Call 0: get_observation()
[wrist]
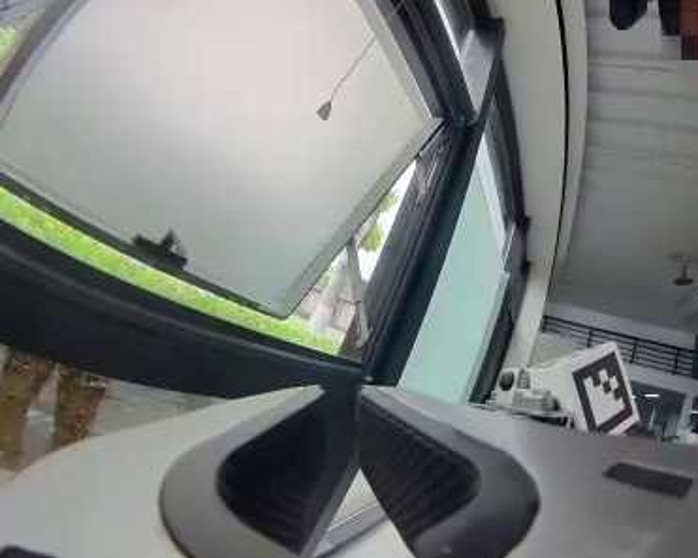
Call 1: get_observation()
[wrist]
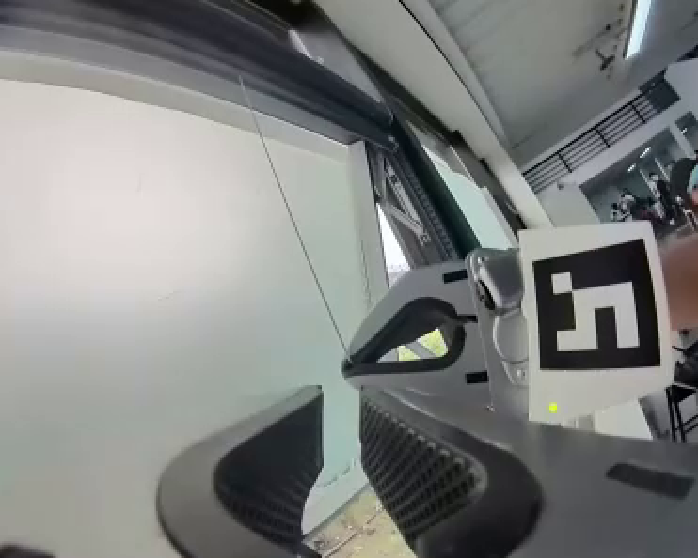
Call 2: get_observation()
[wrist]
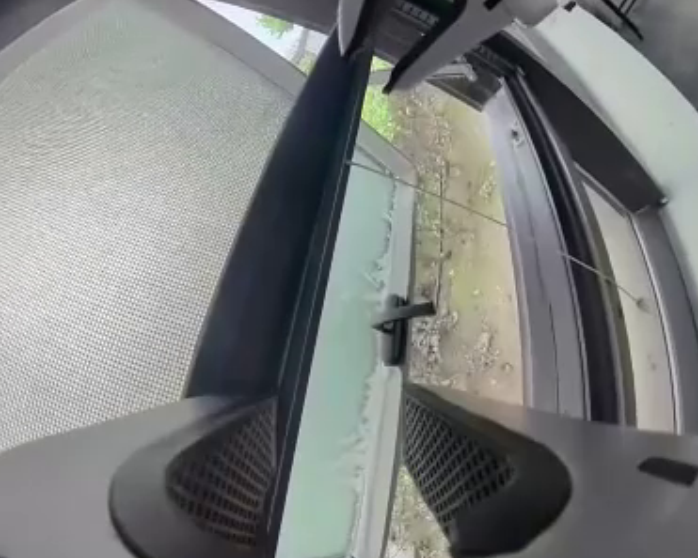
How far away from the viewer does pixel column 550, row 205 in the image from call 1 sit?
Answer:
Approx. 250.8 cm
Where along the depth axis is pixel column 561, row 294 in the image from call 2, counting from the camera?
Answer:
Approx. 25.4 cm
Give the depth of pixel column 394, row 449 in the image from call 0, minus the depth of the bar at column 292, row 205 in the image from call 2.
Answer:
-4.8 cm
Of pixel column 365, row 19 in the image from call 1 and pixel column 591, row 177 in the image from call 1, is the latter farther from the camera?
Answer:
Yes
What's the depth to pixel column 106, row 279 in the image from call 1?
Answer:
Approx. 27.3 cm
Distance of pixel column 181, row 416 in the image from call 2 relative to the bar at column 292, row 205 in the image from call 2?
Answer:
Approx. 10.2 cm
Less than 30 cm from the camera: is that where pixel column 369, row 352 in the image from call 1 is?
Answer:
Yes
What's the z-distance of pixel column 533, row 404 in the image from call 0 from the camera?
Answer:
Approx. 17.7 cm
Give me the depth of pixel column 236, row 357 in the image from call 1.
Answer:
Approx. 40.0 cm
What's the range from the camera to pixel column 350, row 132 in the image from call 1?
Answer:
Approx. 59.0 cm
